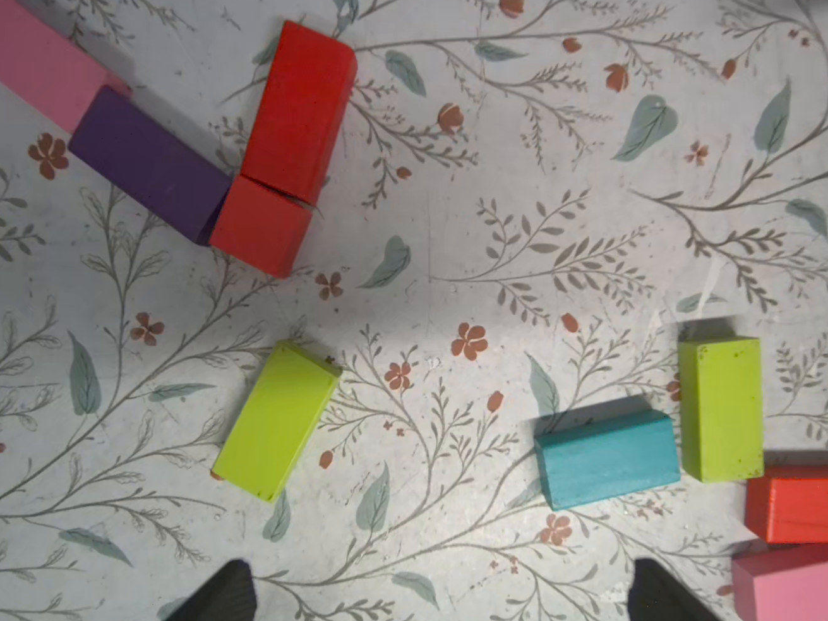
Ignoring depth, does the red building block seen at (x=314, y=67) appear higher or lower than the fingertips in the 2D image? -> higher
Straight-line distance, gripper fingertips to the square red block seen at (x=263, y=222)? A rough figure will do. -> 14 centimeters
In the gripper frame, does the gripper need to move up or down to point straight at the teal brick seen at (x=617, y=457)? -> down
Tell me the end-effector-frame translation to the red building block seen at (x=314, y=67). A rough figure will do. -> left: 5 centimeters, up: 10 centimeters, forward: 14 centimeters
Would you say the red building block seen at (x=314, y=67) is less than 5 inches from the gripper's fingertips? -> no
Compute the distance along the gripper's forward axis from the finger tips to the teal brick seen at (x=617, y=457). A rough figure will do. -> 8 centimeters
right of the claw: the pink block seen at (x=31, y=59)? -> no
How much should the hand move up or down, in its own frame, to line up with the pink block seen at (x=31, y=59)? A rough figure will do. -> up: 10 centimeters
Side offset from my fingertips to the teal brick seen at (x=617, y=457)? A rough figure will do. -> right: 8 centimeters
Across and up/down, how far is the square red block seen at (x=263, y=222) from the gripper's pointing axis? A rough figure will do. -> left: 7 centimeters, up: 5 centimeters
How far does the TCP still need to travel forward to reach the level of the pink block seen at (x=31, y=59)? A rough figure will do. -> 13 centimeters
